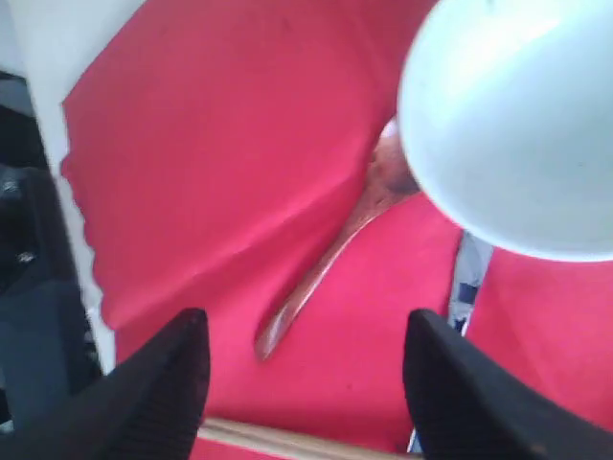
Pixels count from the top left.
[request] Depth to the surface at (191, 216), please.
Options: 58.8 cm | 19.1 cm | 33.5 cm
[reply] 33.5 cm
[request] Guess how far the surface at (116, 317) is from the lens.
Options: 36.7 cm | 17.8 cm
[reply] 36.7 cm
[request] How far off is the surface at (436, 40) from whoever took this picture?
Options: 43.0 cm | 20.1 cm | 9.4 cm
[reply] 20.1 cm
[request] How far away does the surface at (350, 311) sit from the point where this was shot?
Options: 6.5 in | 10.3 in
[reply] 10.3 in
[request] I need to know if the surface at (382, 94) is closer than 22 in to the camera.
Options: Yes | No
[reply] Yes
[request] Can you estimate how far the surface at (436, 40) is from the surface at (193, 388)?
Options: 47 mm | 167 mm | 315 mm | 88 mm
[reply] 167 mm
